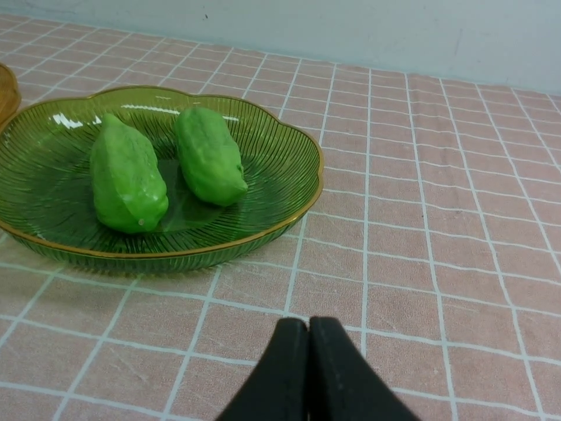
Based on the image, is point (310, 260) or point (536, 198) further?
point (536, 198)

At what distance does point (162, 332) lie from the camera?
0.305 metres

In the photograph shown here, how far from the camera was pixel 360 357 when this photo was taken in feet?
0.310

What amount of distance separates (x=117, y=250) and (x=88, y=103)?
0.172 meters

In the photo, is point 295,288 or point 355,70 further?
point 355,70

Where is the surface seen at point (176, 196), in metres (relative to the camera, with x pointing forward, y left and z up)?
(0.421, 0.082, 0.011)

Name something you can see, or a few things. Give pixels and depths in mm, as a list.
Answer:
- green plate (21,175): 401 mm

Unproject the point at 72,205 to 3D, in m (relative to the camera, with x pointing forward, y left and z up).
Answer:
(0.397, 0.154, 0.004)

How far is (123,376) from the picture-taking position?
0.278 metres

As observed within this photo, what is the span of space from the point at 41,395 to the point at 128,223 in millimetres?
122

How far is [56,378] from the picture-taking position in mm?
274

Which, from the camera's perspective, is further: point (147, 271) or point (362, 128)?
point (362, 128)

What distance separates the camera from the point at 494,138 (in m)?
0.580

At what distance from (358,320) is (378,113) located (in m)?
0.337

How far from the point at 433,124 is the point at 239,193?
0.988 feet

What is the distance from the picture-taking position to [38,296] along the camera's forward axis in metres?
0.319

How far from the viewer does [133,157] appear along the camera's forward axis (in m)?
0.374

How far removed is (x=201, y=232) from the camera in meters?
0.386
